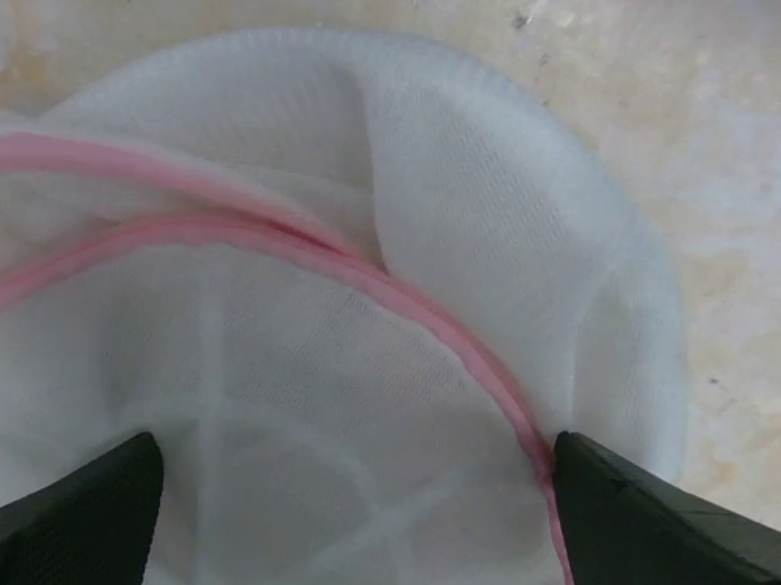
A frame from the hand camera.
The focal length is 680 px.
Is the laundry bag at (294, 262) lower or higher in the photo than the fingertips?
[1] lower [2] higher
2
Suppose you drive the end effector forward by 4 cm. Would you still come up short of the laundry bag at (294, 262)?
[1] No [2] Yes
1
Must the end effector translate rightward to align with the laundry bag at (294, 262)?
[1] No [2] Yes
1
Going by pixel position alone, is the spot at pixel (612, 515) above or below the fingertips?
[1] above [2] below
2
